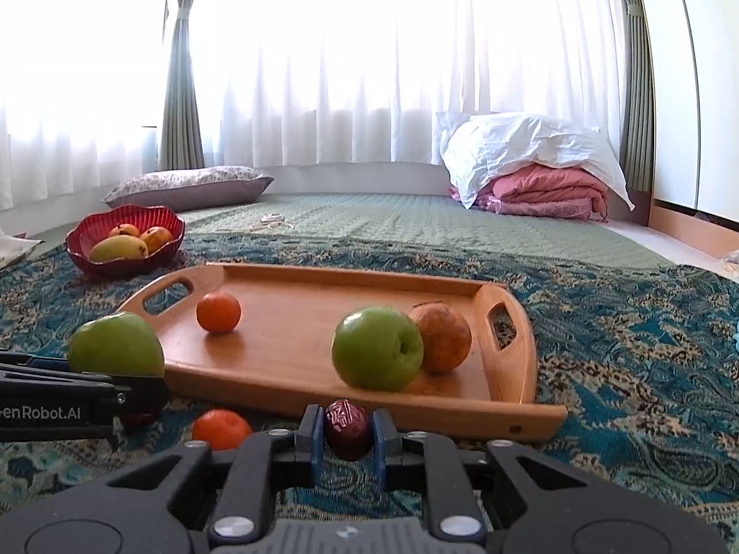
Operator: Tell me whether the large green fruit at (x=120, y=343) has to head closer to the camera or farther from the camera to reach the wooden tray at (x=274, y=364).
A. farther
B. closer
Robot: A
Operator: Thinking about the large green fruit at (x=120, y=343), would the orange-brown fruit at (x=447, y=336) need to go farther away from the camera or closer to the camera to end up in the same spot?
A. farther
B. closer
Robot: B
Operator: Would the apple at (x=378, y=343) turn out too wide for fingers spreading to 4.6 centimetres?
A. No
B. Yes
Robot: B
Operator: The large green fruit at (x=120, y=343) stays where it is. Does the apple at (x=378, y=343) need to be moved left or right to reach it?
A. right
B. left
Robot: B
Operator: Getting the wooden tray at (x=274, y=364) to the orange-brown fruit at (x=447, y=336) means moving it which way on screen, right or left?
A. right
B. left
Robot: A
